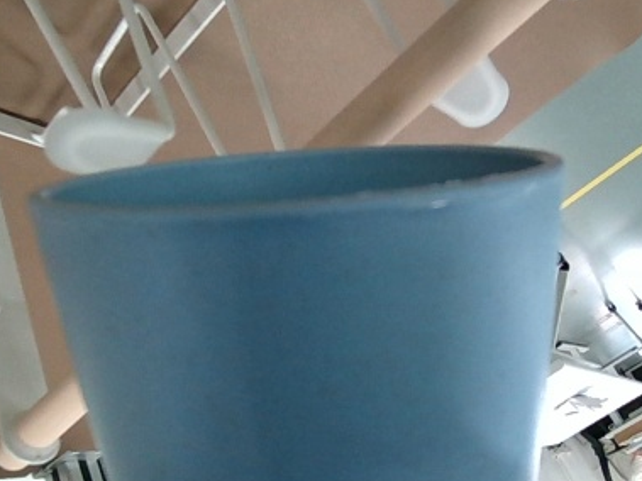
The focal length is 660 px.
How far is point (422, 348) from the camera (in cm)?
7.7
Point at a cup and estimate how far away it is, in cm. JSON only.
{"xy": [310, 332], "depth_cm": 7.2}
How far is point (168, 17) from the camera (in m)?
0.314
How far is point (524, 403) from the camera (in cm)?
9.1
